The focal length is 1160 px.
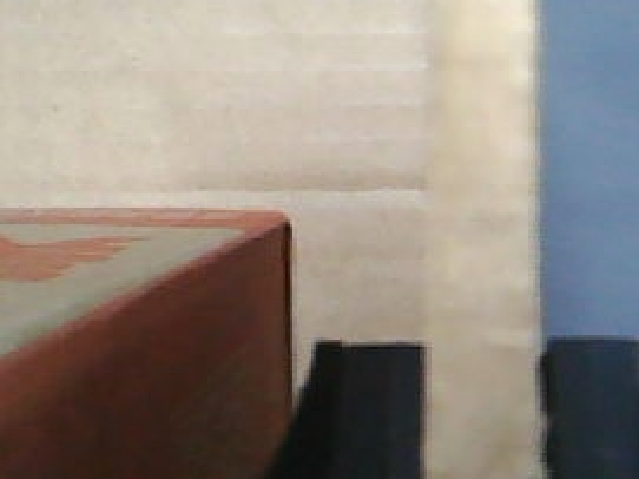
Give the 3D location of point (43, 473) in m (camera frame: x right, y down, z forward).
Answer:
(-0.030, 0.026, 0.143)

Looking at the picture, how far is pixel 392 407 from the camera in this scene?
0.331ft

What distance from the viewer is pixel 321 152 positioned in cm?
27.7

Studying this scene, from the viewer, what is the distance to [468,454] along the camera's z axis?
82mm

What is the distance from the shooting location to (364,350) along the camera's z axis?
111 millimetres

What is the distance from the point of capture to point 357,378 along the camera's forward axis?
0.106 meters

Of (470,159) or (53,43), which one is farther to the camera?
(53,43)

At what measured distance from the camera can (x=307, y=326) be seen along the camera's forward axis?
0.282m

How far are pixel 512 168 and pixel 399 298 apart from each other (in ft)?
0.715

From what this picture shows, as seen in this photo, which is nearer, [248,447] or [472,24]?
[472,24]

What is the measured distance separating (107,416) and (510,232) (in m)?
0.092

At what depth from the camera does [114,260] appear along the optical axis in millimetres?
185

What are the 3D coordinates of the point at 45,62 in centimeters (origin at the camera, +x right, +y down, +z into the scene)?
(-6.2, -4.1, 27.8)

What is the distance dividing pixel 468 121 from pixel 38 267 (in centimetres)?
10.5

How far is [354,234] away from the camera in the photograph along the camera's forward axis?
0.283 m

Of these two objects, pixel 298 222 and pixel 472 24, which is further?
pixel 298 222
